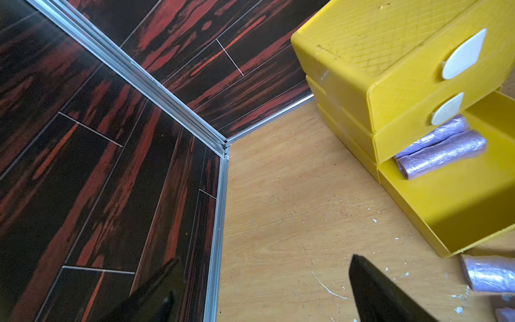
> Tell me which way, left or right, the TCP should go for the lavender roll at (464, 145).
Confirmed: right.
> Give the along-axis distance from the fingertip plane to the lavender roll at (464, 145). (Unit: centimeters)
Close to 18.3 cm.
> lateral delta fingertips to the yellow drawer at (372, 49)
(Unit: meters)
Probably 0.121 m to the right.
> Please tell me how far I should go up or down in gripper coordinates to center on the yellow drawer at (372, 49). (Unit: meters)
Move 0.103 m up.
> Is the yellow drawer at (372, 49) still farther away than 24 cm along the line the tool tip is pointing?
No.
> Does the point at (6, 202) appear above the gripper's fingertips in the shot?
Yes.
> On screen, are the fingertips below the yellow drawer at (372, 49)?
Yes.
